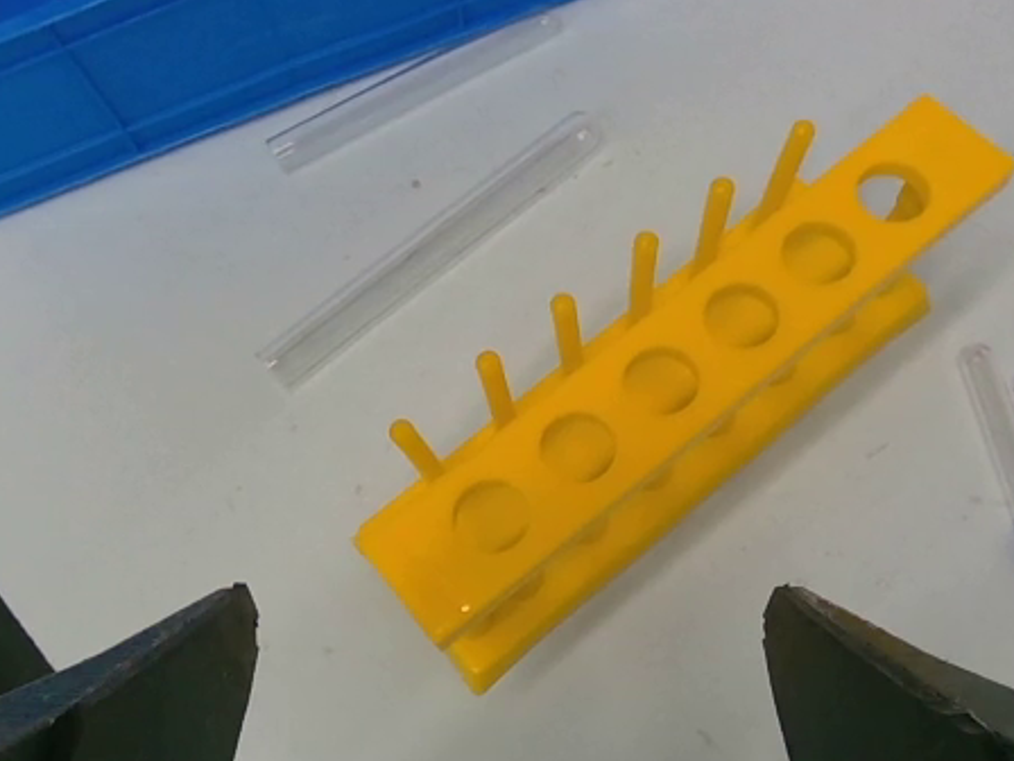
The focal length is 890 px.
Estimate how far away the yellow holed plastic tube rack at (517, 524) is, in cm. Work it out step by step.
Real size ≈ 22.7 cm
Edges: (399, 592), (954, 116)
Size in pixels = √((954 − 399)² + (592 − 116)²) = 731 px
Depth = focal length × real size / size in pixels = 890 × 22.7 / 731 = 27.6 cm
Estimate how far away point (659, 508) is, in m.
0.326
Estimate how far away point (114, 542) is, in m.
0.361
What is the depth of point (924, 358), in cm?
34.8
